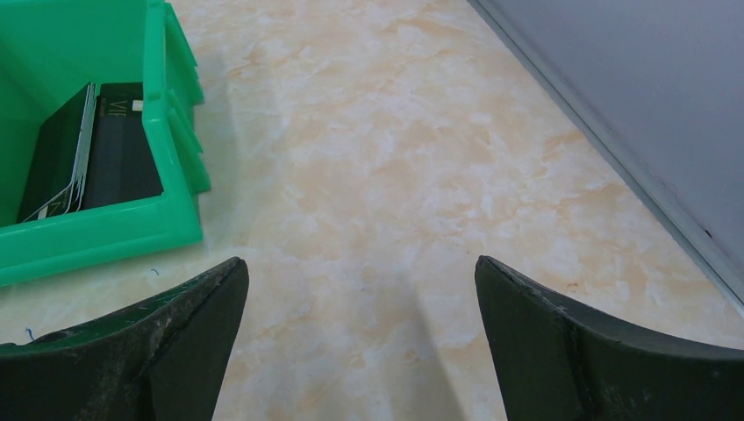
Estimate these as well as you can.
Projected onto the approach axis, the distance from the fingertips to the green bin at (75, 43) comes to 0.18 metres.
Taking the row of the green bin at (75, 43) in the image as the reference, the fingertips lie below it.
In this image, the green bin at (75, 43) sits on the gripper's left.
